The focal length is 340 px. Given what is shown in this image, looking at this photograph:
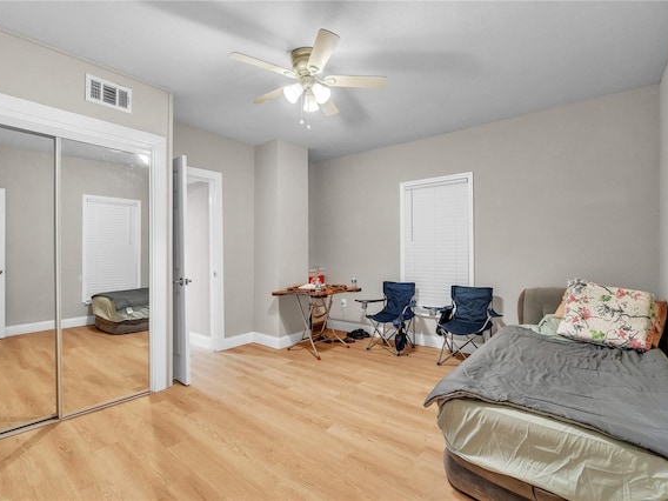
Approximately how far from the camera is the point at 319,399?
9.58 ft

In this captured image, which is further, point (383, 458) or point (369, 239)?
point (369, 239)

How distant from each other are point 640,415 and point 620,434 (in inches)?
10.4

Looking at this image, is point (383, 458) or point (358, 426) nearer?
point (383, 458)

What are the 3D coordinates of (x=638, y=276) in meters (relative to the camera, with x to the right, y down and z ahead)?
(2.83, 0.25, 3.09)

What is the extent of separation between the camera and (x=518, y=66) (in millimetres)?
2696

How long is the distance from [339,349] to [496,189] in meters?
2.74

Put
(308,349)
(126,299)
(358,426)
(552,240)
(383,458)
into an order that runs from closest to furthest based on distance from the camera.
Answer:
1. (383,458)
2. (358,426)
3. (126,299)
4. (552,240)
5. (308,349)

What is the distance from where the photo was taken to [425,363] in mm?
3790

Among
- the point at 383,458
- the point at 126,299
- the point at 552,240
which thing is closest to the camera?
the point at 383,458

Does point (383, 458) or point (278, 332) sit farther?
point (278, 332)

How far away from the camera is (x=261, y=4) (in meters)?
2.04

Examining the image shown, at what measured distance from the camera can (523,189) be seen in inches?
146

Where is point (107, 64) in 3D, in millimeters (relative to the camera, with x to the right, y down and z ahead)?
(-1802, -1486, 2723)

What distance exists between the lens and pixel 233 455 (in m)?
2.13

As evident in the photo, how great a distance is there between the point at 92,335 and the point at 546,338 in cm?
380

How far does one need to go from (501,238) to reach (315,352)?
8.38 feet

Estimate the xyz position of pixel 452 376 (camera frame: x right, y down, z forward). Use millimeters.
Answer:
(711, 759, 2013)

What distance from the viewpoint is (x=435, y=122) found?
3.91m

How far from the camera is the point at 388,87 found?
3.07m

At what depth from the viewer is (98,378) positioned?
9.40 ft

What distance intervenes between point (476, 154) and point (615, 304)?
2.14 m

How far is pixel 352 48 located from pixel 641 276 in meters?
3.27
